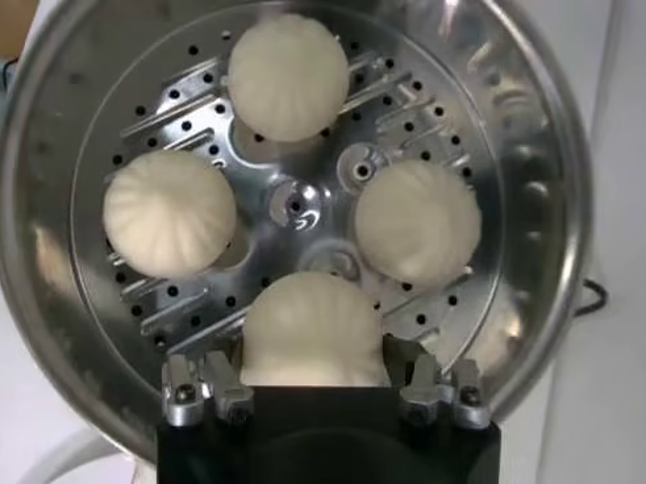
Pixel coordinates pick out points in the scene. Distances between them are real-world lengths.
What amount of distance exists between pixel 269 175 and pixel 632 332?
40.2 centimetres

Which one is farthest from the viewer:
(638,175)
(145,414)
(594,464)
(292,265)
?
(638,175)

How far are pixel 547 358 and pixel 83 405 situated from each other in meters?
0.219

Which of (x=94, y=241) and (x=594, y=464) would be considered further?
(x=594, y=464)

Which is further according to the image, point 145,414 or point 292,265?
point 292,265

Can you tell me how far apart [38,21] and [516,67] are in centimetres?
45.1

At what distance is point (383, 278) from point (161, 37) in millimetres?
212

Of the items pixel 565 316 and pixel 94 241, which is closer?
pixel 565 316

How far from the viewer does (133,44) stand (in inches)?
10.31

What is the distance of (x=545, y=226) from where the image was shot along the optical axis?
9.24 inches

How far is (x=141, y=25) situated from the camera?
0.258m

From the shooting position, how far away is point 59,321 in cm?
20.9

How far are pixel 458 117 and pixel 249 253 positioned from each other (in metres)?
0.165

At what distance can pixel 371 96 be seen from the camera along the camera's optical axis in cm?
29.6

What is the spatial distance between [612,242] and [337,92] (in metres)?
0.354

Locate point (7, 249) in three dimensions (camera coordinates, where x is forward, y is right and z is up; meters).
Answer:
(0.191, -0.147, -0.003)

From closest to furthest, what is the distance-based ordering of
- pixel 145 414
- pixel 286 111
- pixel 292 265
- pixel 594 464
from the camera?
pixel 145 414
pixel 286 111
pixel 292 265
pixel 594 464

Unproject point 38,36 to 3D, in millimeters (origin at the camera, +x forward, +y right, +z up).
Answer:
(204, -140, 101)

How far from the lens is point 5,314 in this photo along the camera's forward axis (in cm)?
38.2

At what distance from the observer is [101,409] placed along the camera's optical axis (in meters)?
0.192

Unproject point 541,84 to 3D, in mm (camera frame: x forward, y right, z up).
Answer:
(239, 115, 83)

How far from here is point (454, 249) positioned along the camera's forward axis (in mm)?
254

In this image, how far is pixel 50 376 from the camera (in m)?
0.186
